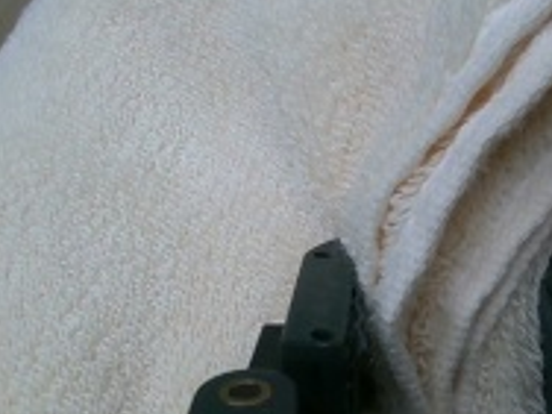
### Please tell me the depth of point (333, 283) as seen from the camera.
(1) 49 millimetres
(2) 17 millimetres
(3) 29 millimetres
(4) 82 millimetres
(4) 82 millimetres

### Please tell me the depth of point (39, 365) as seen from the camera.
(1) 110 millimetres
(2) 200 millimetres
(1) 110 millimetres

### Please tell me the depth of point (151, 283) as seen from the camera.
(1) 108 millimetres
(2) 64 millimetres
(1) 108 millimetres

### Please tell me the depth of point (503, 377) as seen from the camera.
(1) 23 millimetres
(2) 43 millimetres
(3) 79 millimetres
(3) 79 millimetres

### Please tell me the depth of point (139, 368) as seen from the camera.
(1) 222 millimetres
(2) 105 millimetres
(2) 105 millimetres

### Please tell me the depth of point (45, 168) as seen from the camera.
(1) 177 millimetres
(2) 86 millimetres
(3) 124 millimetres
(3) 124 millimetres

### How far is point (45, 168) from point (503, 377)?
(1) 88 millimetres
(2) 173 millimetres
(1) 88 millimetres

